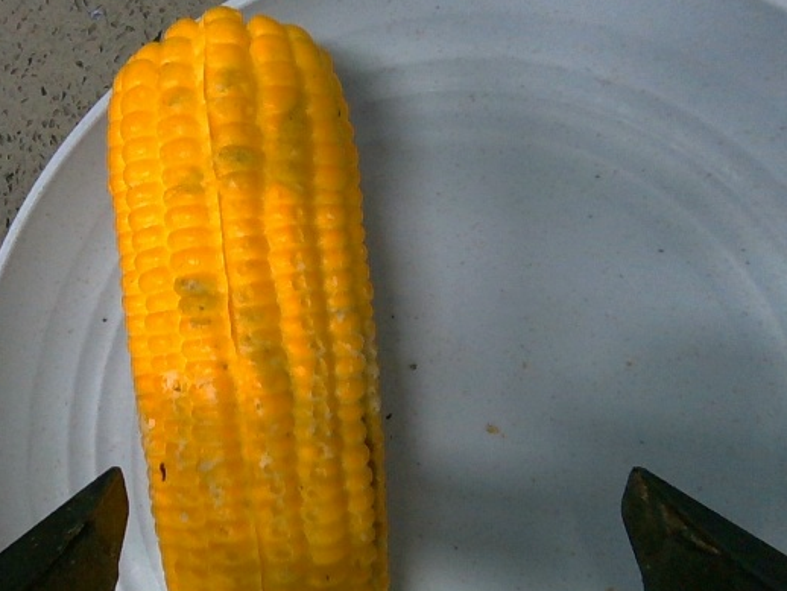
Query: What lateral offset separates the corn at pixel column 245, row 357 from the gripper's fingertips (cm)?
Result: Left: 2.0cm.
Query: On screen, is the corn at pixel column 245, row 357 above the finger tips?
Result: Yes.
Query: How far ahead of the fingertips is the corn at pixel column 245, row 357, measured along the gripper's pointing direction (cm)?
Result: 1.3cm.
